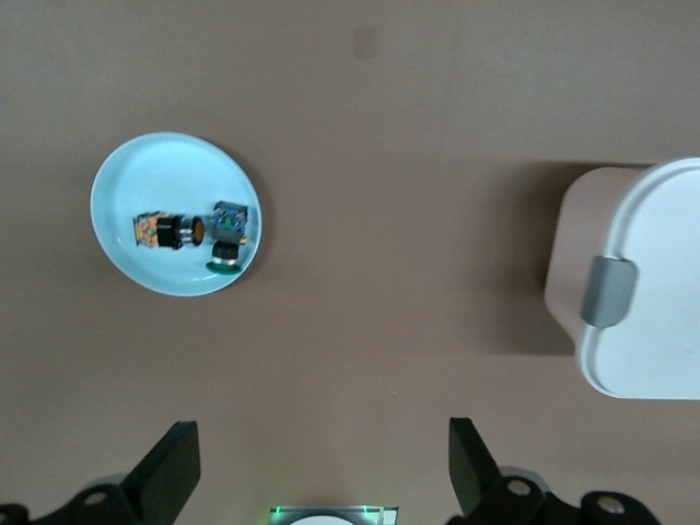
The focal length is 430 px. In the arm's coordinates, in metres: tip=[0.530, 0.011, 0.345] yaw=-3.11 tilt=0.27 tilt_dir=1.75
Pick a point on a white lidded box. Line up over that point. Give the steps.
White lidded box: pixel (656, 253)
Where the gripper would land: (331, 214)
Offset right in the picture ≈ 0.279 m
Offset up in the picture ≈ -0.004 m
Picture right, in the arm's axes = (cos(yaw), sin(yaw)) = (cos(-3.11), sin(-3.11)) = (-1.000, -0.032)
Picture up, in the arm's axes = (-sin(yaw), cos(yaw)) = (0.032, -1.000)
Move = offset right · picture right + offset up · picture up = 0.279 · (-1.000, -0.032) + (-0.004) · (0.032, -1.000) = (-0.279, -0.005) m
New position = tip + move = (0.530, 0.011) + (-0.279, -0.005) = (0.251, 0.006) m
Distance to move = √((-0.279)² + (-0.005)²) = 0.279 m
Lined up before the move (within 0.02 m)? 0.279 ≥ 0.02, so no
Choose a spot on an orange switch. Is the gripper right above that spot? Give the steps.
Orange switch: pixel (162, 232)
Where the gripper would land: (331, 214)
Offset right in the picture ≈ -0.183 m
Offset up in the picture ≈ -0.006 m
Picture right, in the arm's axes = (cos(yaw), sin(yaw)) = (cos(-3.11), sin(-3.11)) = (-1.000, -0.032)
Picture up, in the arm's axes = (-sin(yaw), cos(yaw)) = (0.032, -1.000)
Move = offset right · picture right + offset up · picture up = -0.183 · (-1.000, -0.032) + (-0.006) · (0.032, -1.000) = (0.183, 0.012) m
New position = tip + move = (0.530, 0.011) + (0.183, 0.012) = (0.713, 0.023) m
Distance to move = √(0.183² + 0.012²) = 0.183 m
Lined up (within 0.02 m)? 0.183 ≥ 0.02, so no
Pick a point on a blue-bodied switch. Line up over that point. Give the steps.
Blue-bodied switch: pixel (230, 223)
Where the gripper would land: (331, 214)
Offset right in the picture ≈ -0.110 m
Offset up in the picture ≈ -0.001 m
Picture right, in the arm's axes = (cos(yaw), sin(yaw)) = (cos(-3.11), sin(-3.11)) = (-1.000, -0.032)
Picture up, in the arm's axes = (-sin(yaw), cos(yaw)) = (0.032, -1.000)
Move = offset right · picture right + offset up · picture up = -0.110 · (-1.000, -0.032) + (-0.001) · (0.032, -1.000) = (0.110, 0.005) m
New position = tip + move = (0.530, 0.011) + (0.110, 0.005) = (0.640, 0.016) m
Distance to move = √(0.110² + 0.005²) = 0.110 m
Lined up before the move (within 0.02 m)? 0.110 ≥ 0.02, so no
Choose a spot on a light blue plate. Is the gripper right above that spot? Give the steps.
Light blue plate: pixel (165, 172)
Where the gripper would land: (331, 214)
Offset right in the picture ≈ -0.181 m
Offset up in the picture ≈ 0.054 m
Picture right, in the arm's axes = (cos(yaw), sin(yaw)) = (cos(-3.11), sin(-3.11)) = (-1.000, -0.032)
Picture up, in the arm's axes = (-sin(yaw), cos(yaw)) = (0.032, -1.000)
Move = offset right · picture right + offset up · picture up = -0.181 · (-1.000, -0.032) + 0.054 · (0.032, -1.000) = (0.183, -0.048) m
New position = tip + move = (0.530, 0.011) + (0.183, -0.048) = (0.713, -0.037) m
Distance to move = √(0.183² + (-0.048)²) = 0.189 m
Lined up (within 0.02 m)? 0.189 ≥ 0.02, so no
